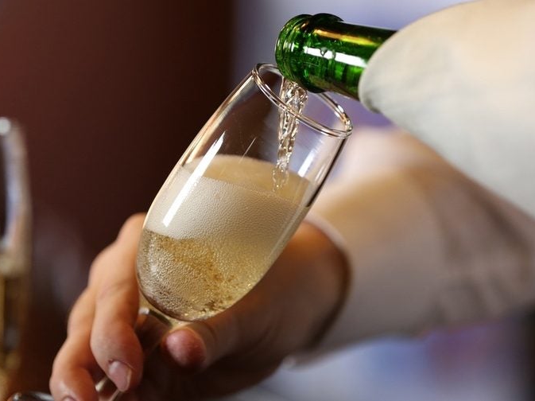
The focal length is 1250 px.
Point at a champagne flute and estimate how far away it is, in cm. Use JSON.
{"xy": [237, 196], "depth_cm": 57.6}
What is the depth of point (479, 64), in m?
0.485
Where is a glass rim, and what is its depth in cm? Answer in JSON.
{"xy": [303, 116], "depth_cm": 58.0}
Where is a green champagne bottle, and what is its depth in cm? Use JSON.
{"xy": [326, 52], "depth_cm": 57.0}
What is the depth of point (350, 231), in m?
0.806
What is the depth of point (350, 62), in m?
0.556
